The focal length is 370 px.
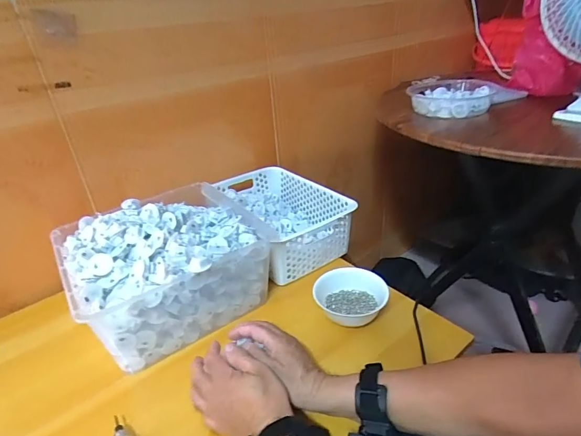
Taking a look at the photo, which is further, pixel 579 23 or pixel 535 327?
pixel 535 327

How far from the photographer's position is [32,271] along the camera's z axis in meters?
0.709

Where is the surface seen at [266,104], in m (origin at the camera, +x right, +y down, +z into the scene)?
(-0.058, -0.274, 0.900)

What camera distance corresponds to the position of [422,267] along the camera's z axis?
1378mm

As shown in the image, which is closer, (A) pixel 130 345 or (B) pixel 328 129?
(A) pixel 130 345

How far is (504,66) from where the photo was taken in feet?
3.567

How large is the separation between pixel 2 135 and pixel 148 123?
25.6 centimetres

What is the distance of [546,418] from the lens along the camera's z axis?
32.9 cm

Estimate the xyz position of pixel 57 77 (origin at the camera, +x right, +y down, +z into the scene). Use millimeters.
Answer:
(-375, -225, 599)

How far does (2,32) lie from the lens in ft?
1.763

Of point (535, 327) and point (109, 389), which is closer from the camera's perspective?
point (109, 389)

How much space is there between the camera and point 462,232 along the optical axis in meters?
1.418

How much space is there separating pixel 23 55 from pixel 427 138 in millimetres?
665

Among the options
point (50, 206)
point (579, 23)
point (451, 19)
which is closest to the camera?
point (579, 23)

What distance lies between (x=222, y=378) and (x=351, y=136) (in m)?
0.823

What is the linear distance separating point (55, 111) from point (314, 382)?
586mm

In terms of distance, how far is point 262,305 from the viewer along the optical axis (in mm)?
640

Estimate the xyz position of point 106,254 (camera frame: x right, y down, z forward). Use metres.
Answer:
(-0.277, 0.055, 0.561)

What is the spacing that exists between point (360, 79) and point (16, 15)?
0.698m

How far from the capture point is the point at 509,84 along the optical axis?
0.832 metres

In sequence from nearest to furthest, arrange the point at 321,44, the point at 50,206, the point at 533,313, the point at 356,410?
the point at 356,410 < the point at 50,206 < the point at 321,44 < the point at 533,313

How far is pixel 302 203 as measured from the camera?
830 mm

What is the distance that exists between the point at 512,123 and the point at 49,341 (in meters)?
0.917
